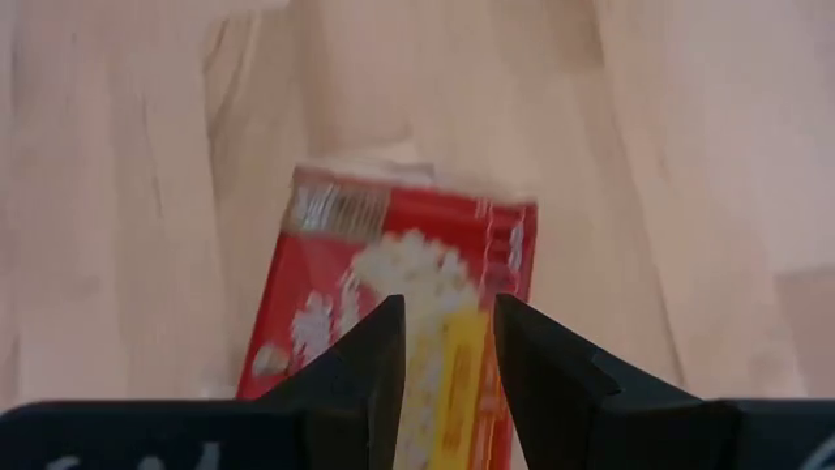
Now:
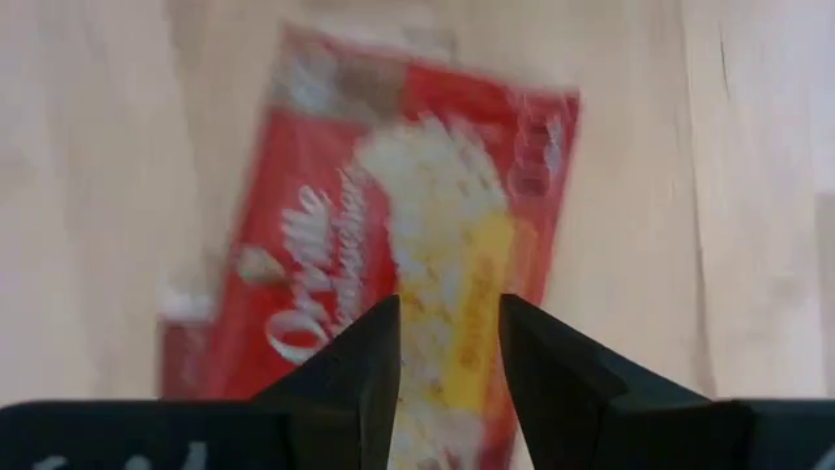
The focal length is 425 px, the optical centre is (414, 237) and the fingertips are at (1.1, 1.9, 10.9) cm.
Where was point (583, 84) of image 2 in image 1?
[540, 193]
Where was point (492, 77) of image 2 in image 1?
[464, 194]
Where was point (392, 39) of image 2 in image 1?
[382, 173]
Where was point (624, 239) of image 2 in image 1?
[594, 325]
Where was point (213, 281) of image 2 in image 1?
[234, 378]
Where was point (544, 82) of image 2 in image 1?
[507, 194]
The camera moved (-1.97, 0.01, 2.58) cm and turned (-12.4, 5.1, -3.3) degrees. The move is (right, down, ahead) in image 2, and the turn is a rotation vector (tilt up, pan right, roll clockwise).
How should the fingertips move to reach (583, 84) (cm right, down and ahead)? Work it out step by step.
In image 1: (540, 193)
Lens distortion: small
With the camera's turn undone = (540, 193) rotated by (12.4, -5.1, 3.3) degrees = (509, 105)
Shift in x = 509 - 583 = -74 px
Pixels from centre = 509 - 414 = 95 px
Depth = (focal length * move right - pixels from centre * move ahead) / shift = (425 * (-1.97) - 95 * 2.58) / (-74) = (-837.25 - 245.1) / (-74) = -1082.35 / (-74) = 14.6 cm
Right of the camera = (x - centre x) * depth / focal length = (583 - 414) * 14.6 / 425 = 5.8 cm
Down from the camera = (y - centre y) * depth / focal length = (84 - 237) * 14.6 / 425 = -5.3 cm
Offset = (right, down, depth) - fingertips = (5.8, -5.3, 14.6) - (1.1, 1.9, 10.9) = (4.7, -7.2, 3.7) cm
Would the fingertips close on that exact spot? no
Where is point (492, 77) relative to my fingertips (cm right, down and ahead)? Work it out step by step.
In image 1: (464, 194)
Lens distortion: small
With the camera's turn undone = (464, 194) rotated by (12.4, -5.1, 3.3) degrees = (432, 100)
Shift in x = 432 - 492 = -60 px
Pixels from centre = 432 - 414 = 18 px
Depth = (focal length * move right - pixels from centre * move ahead) / shift = (425 * (-1.97) - 18 * 2.58) / (-60) = (-837.25 - 46.44) / (-60) = -883.69 / (-60) = 14.7 cm
Right of the camera = (x - centre x) * depth / focal length = (492 - 414) * 14.7 / 425 = 2.7 cm
Down from the camera = (y - centre y) * depth / focal length = (77 - 237) * 14.7 / 425 = -5.5 cm
Offset = (right, down, depth) - fingertips = (2.7, -5.5, 14.7) - (1.1, 1.9, 10.9) = (1.6, -7.4, 3.8) cm
Would the fingertips close on that exact spot? no
